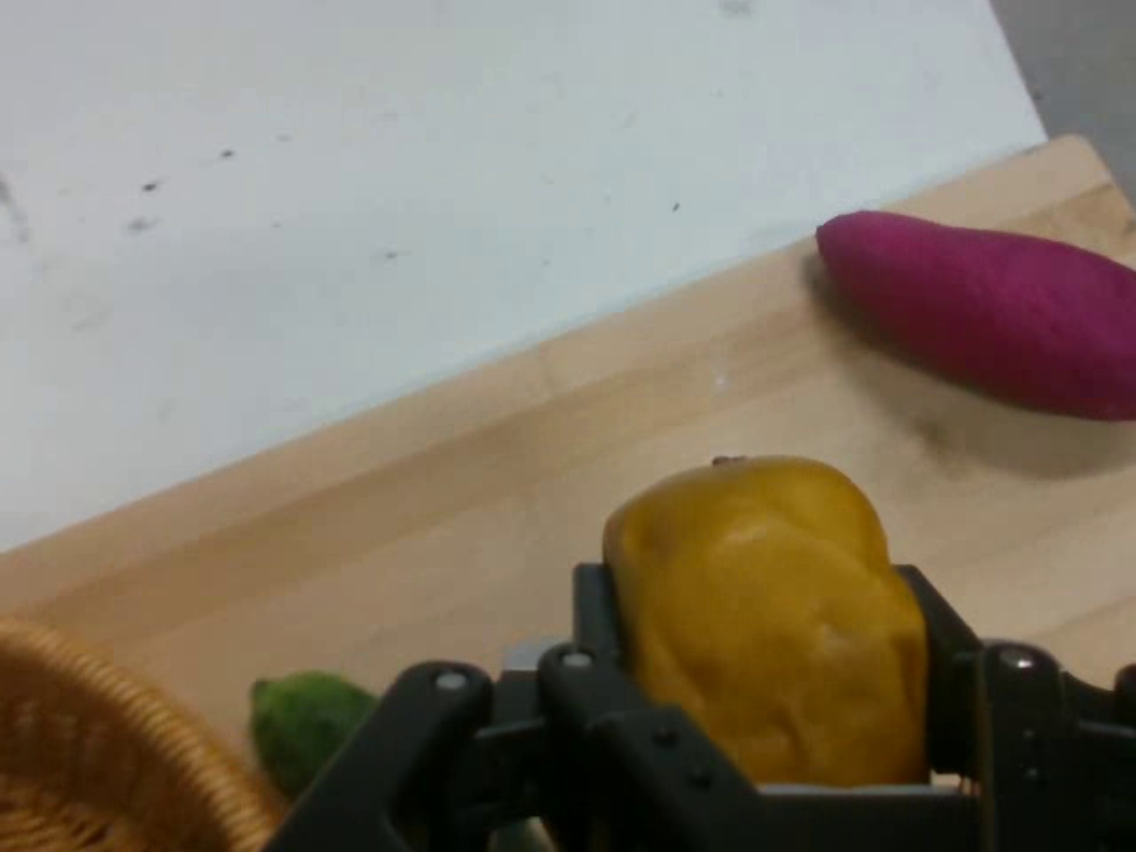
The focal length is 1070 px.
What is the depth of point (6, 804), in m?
0.305
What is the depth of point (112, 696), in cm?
25.2
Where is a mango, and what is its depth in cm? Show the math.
Location: (767, 613)
Opposite edges: (626, 632), (922, 616)
Span in pixels = √((922 − 626)² + (632 − 616)²) = 296 px
Real span ≈ 4.2 cm
Depth = focal length × real span / span in pixels = 1070 × 4.2 / 296 = 15.2 cm
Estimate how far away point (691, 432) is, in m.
0.340
